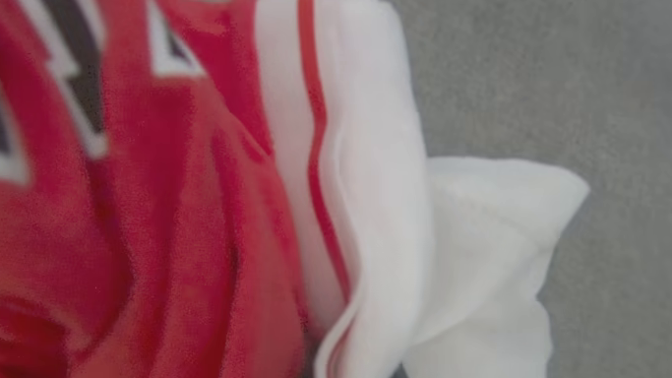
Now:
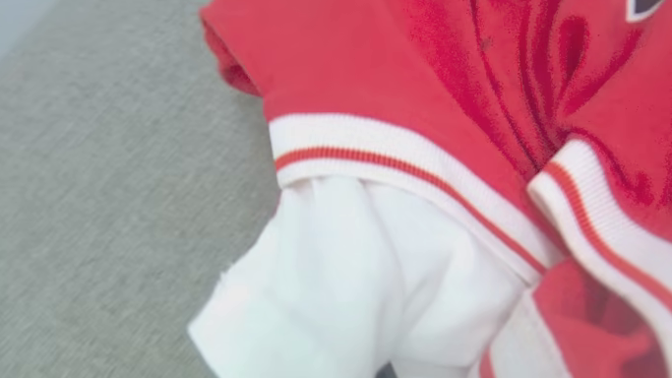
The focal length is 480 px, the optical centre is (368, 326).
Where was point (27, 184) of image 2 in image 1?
out of view
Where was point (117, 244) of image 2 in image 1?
out of view
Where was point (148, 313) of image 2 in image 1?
out of view
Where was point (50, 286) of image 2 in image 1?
out of view
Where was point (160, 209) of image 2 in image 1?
out of view
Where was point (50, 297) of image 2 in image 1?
out of view
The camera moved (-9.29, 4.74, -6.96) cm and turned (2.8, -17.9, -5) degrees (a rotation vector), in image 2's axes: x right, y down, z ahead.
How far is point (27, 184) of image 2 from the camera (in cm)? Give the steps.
Same point in image 1: out of view, so can't triangulate
Estimated depth ≈ 21.2 cm
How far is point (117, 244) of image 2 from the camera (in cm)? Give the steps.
Same point in image 1: out of view, so can't triangulate
Estimated depth ≈ 19.6 cm
